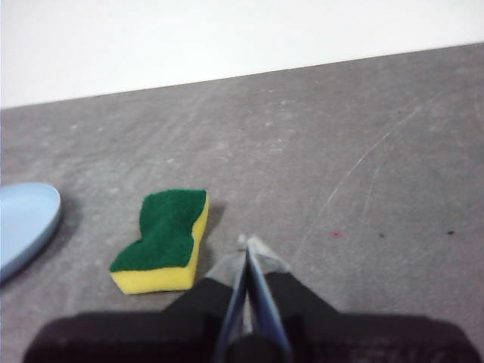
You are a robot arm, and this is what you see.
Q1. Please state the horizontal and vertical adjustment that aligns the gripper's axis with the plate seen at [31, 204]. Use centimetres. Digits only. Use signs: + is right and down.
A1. (-26.9, +11.0)

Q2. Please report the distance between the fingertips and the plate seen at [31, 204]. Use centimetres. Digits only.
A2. 39.8

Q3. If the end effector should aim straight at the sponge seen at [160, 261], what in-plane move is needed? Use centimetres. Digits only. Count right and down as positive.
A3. (-6.8, +8.4)

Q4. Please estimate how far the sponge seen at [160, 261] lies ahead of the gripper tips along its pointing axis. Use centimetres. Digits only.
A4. 11.2

